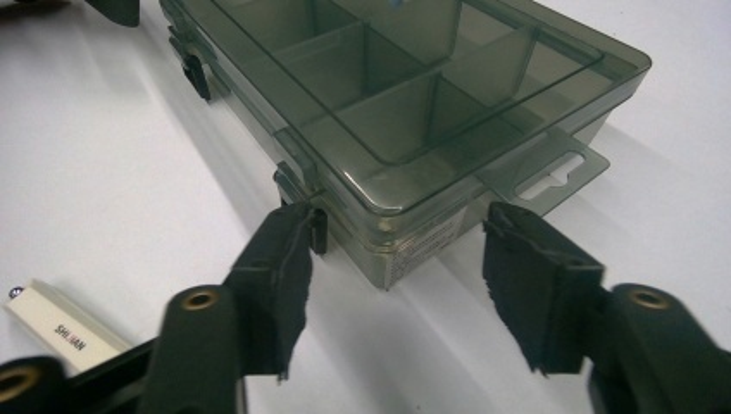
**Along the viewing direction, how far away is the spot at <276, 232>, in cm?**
The depth is 8.2 centimetres.

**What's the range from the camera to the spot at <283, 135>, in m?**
0.123 metres.

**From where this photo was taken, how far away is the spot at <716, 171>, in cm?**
It's roughly 17.1 centimetres from the lens.

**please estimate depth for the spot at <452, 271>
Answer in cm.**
14.3 centimetres from the camera.

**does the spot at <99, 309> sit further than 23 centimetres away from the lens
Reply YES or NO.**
NO

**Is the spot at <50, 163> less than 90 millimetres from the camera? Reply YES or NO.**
NO

